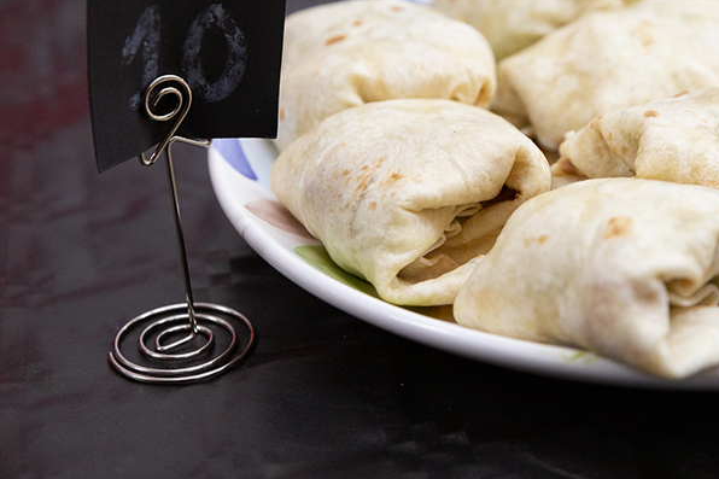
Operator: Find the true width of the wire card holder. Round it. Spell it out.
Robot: four centimetres
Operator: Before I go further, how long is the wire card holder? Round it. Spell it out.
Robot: ten centimetres
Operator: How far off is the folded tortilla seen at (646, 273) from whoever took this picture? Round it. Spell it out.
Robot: thirty-nine centimetres
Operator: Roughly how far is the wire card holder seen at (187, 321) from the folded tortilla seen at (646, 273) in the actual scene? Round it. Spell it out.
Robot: seventeen centimetres
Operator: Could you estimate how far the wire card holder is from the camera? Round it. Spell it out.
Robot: forty-eight centimetres
